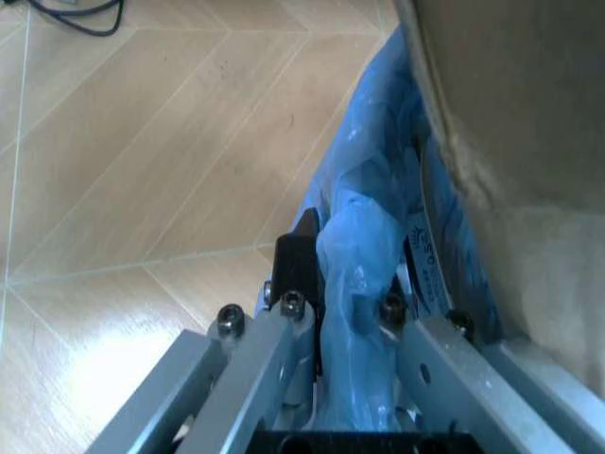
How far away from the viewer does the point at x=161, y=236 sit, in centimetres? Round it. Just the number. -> 52
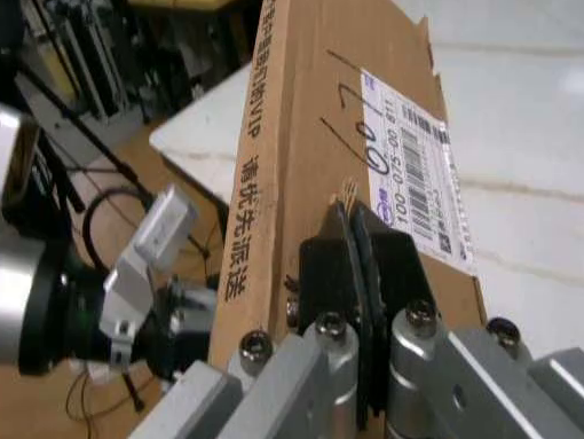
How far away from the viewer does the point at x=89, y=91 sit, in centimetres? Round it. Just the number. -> 276
